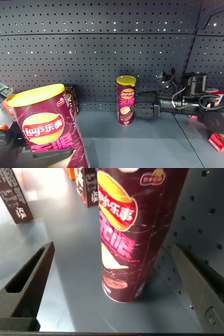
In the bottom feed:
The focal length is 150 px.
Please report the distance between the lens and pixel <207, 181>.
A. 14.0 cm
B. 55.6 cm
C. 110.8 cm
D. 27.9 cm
A. 14.0 cm
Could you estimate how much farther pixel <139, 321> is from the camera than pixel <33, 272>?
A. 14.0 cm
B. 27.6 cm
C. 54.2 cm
A. 14.0 cm
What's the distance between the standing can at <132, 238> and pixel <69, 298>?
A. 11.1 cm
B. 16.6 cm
B. 16.6 cm
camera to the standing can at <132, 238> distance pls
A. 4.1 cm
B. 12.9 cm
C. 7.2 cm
B. 12.9 cm
